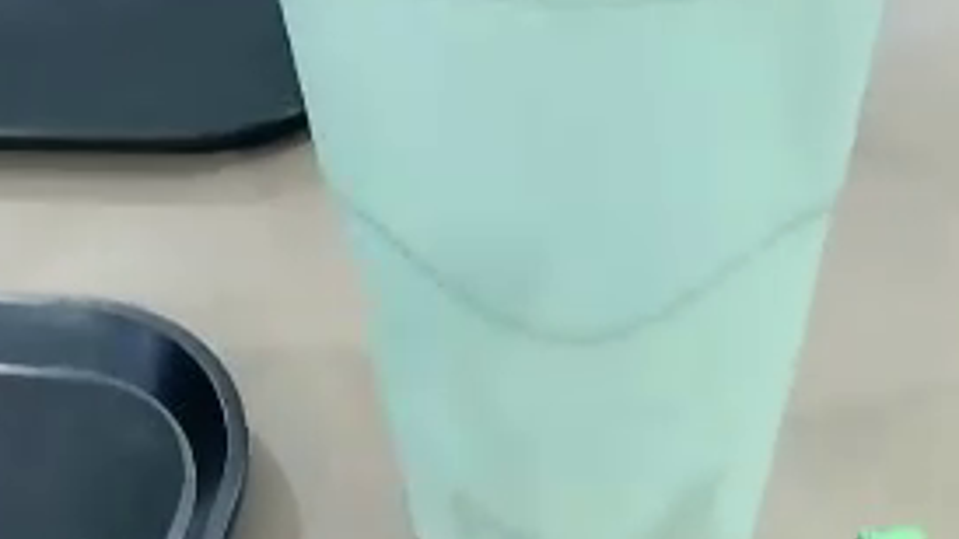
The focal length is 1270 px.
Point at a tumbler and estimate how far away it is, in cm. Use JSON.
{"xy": [582, 208], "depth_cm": 15.1}
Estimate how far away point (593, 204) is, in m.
0.150
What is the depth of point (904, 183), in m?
0.354
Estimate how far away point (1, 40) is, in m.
0.449
